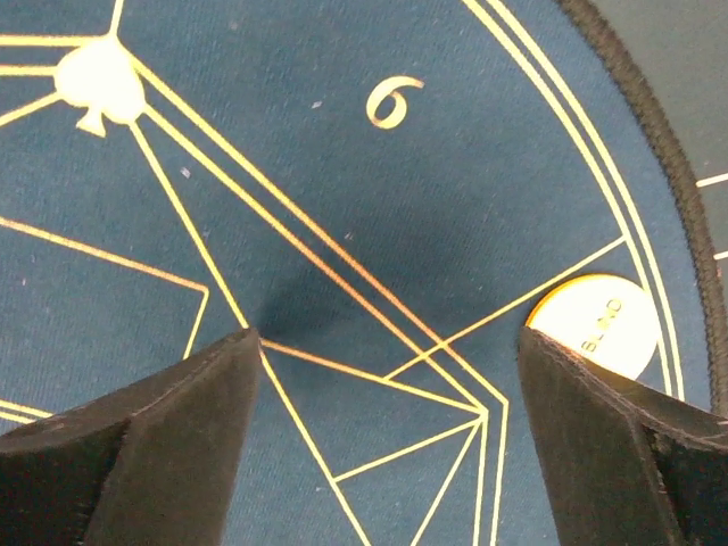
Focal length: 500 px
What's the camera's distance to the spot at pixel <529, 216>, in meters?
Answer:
0.153
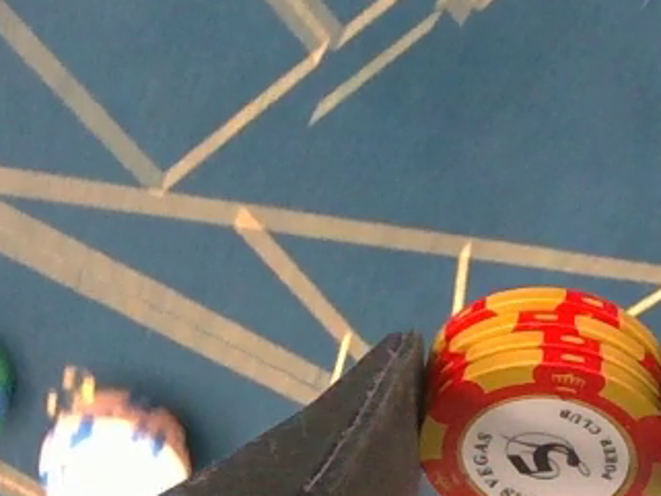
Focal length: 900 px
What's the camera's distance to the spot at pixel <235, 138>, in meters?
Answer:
0.240
